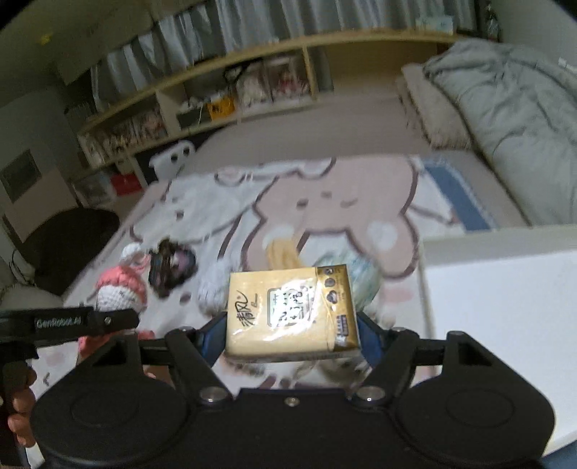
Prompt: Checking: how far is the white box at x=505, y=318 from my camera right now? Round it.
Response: About 24 centimetres

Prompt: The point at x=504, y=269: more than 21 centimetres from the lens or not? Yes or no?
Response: Yes

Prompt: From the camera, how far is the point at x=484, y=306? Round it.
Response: About 26 centimetres

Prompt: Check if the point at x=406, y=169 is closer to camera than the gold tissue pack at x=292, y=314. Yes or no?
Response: No

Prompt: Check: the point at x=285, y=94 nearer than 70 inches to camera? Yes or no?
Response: Yes

